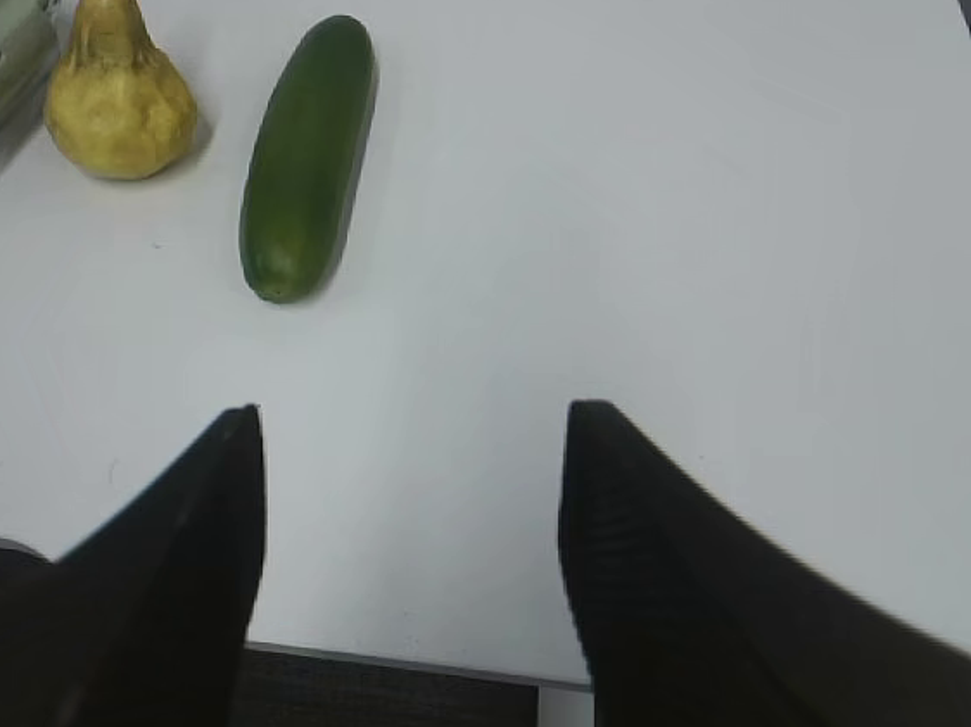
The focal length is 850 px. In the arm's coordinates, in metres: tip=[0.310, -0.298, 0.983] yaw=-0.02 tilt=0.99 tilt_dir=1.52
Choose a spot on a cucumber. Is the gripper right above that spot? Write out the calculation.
Cucumber: at (310, 154)
Going straight down, the gripper lands at: (371, 682)
Offset right in the picture ≈ -0.032 m
Offset up in the picture ≈ 0.216 m
Picture right, in the arm's axes = (cos(yaw), sin(yaw)) = (cos(-0.02), sin(-0.02)) = (1.000, -0.020)
Picture up, in the arm's axes = (-sin(yaw), cos(yaw)) = (0.020, 1.000)
Move = offset right × picture right + offset up × picture up = -0.032 × (1.000, -0.020) + 0.216 × (0.020, 1.000) = (-0.028, 0.217) m
New position = tip + move = (0.310, -0.298) + (-0.028, 0.217) = (0.282, -0.081) m
Distance to move = √((-0.028)² + 0.217²) = 0.219 m
Lined up (within 0.02 m)? 0.219 ≥ 0.02, so no
